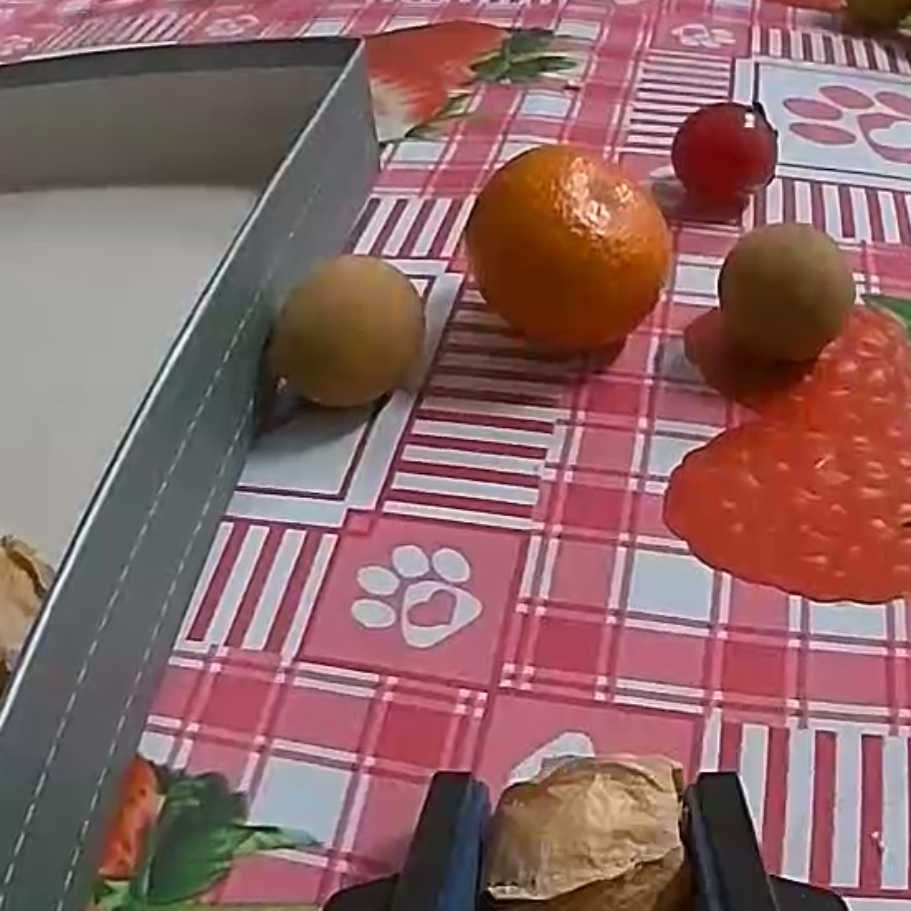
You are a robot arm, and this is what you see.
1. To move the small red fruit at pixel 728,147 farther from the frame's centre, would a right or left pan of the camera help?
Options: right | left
left
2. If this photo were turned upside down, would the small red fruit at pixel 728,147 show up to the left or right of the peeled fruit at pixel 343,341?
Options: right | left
left
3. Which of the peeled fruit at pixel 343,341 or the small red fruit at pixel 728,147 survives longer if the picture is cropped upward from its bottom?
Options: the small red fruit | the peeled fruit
the small red fruit
